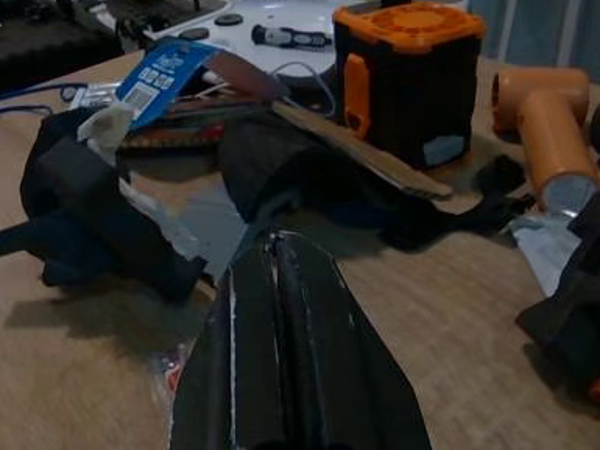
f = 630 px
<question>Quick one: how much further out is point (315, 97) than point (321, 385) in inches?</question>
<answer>17.8</answer>
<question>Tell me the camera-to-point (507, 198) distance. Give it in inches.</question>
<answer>15.4</answer>
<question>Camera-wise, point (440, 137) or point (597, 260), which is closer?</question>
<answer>point (597, 260)</answer>
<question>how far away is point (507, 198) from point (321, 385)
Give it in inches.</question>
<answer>13.5</answer>
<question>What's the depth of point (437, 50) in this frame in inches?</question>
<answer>15.0</answer>
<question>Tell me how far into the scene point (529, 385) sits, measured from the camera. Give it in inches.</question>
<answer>11.2</answer>
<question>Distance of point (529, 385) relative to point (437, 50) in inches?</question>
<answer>7.8</answer>
